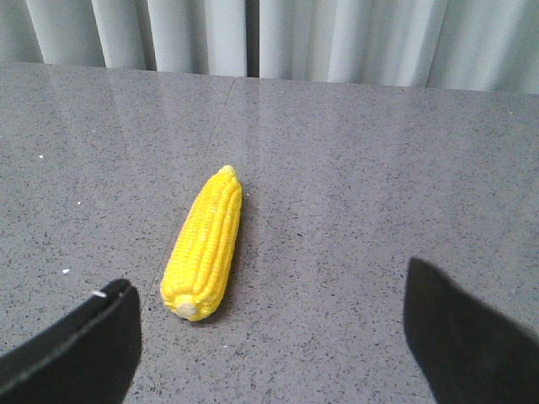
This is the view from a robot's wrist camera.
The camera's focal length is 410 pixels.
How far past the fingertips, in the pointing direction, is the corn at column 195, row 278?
6.5 inches.
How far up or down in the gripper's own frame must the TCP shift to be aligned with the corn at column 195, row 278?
Down 3.7 inches.
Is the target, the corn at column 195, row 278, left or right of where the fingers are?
Left.
